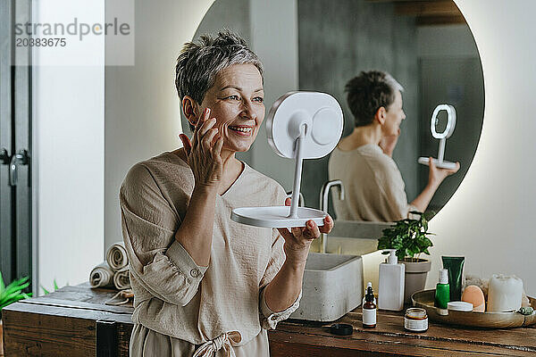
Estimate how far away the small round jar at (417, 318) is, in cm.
187.4
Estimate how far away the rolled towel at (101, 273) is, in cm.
243.9
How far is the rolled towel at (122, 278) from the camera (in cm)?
235.9
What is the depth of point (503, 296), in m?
1.909
